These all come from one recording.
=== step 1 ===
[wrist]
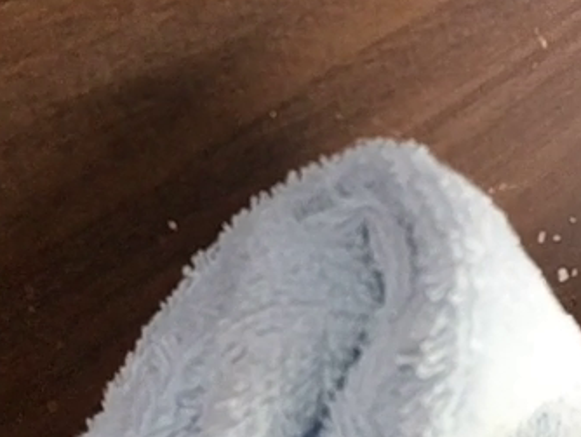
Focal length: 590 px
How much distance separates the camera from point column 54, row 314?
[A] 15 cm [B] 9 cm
B
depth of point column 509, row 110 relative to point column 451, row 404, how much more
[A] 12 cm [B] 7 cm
B
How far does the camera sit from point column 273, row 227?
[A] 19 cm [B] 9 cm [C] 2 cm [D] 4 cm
B
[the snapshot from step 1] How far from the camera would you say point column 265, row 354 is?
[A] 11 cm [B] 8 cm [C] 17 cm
B
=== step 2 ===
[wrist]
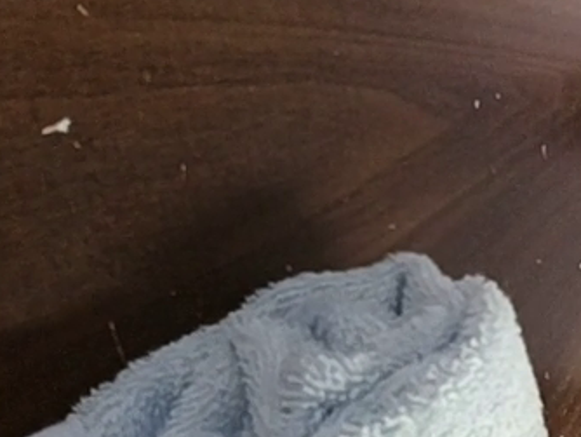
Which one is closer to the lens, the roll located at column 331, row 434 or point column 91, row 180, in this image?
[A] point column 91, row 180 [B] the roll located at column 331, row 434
B
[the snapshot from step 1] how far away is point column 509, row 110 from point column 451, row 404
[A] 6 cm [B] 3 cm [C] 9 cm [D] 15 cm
C
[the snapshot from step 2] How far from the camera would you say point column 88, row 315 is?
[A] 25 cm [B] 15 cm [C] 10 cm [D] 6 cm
C
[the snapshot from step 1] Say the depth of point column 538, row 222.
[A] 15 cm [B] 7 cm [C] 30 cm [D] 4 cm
A
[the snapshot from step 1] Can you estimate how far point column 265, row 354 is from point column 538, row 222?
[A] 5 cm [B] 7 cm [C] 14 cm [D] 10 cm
D
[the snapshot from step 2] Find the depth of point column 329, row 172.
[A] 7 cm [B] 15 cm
B
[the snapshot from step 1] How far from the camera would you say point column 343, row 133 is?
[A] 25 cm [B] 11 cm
B
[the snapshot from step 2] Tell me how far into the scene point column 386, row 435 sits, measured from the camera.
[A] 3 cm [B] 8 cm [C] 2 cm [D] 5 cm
B
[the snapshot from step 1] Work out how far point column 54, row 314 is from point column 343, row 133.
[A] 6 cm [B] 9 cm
A
